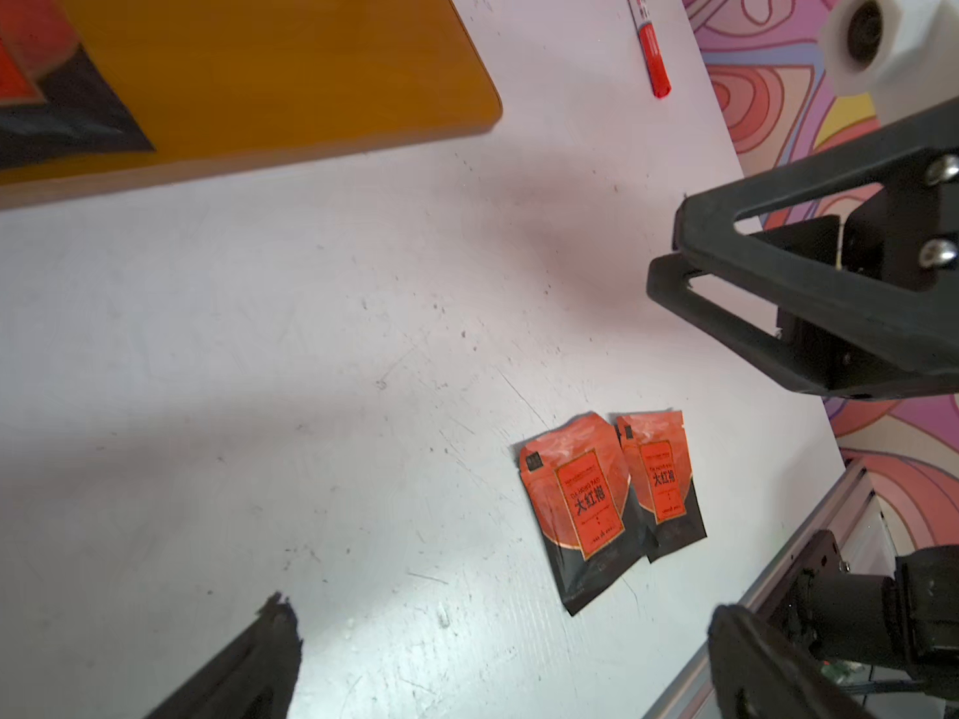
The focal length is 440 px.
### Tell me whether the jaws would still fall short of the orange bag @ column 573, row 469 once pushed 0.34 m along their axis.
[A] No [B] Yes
A

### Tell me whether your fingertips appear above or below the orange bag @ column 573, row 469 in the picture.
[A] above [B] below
B

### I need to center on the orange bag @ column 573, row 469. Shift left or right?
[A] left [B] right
B

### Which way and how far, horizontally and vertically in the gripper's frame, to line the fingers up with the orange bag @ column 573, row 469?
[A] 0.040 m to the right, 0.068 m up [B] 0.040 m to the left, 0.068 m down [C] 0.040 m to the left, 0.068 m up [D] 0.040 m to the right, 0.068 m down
D

